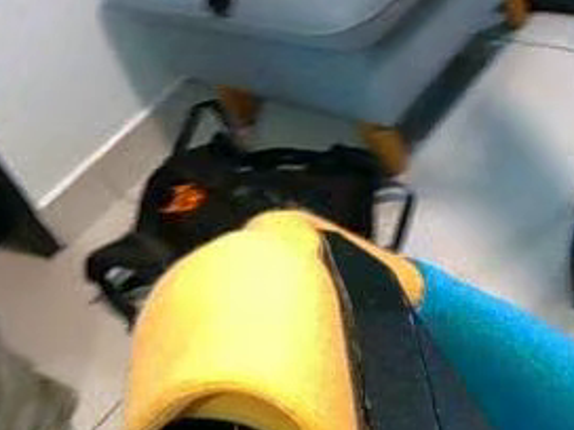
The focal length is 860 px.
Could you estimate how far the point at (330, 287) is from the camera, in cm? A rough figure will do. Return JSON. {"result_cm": 9}
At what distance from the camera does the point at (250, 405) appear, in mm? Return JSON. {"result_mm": 71}
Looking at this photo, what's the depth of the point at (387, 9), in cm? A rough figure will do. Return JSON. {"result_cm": 104}
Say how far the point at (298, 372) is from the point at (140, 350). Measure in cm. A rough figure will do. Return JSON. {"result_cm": 2}
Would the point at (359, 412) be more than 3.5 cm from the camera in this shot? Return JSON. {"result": true}
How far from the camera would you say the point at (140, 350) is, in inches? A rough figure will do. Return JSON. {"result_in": 3}
